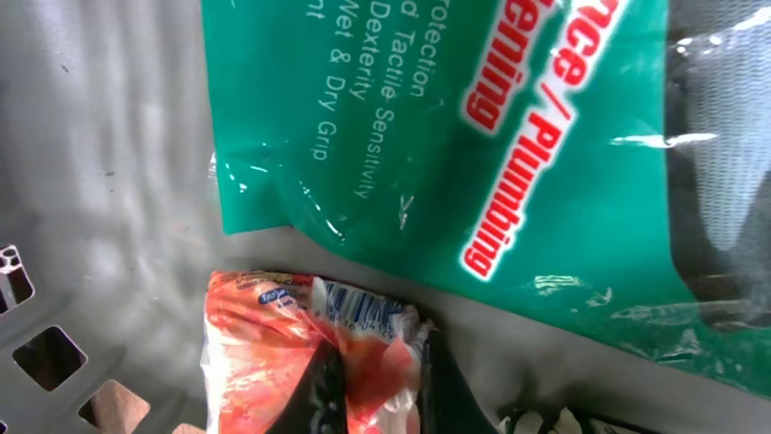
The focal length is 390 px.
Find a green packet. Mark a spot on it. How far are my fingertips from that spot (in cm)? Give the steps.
Where the fingertips would meet: pixel (382, 356), depth ≈ 9.5 cm
Green packet: pixel (442, 130), depth ≈ 6.4 cm
Forward = object depth - fingertip depth = 6.4 - 9.5 = -3.1 cm
Right of the fingertips ≈ 1.0 cm
Down from the fingertips ≈ -4.8 cm
Straight-line distance = √(forward² + right² + down²) = √((-3.1)² + 1.0² + (-4.8)²) = 5.8 cm
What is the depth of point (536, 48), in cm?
5.6
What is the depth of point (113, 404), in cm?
12.0
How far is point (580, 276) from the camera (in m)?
0.07
